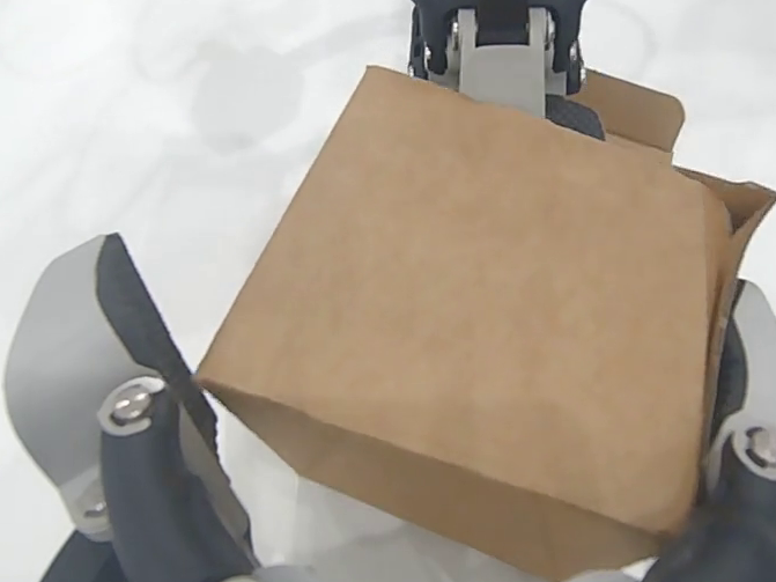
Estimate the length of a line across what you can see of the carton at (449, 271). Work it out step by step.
Actual span ~ 8.3 cm
Edge pixels: (291, 203), (706, 382)
Span in the image = sqrt((706 - 291)**2 + (382 - 203)**2) = 452 px
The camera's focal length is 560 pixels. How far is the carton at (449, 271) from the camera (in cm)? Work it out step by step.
Distance = focal length * actual span / span in the image = 560 * 8.3 / 452 = 10.3 cm
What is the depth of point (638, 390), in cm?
9.2
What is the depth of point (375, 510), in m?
0.152
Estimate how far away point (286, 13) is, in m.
0.254
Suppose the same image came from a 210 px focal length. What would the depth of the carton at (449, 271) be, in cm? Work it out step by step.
Distance = focal length * actual span / span in the image = 210 * 8.3 / 452 = 3.9 cm
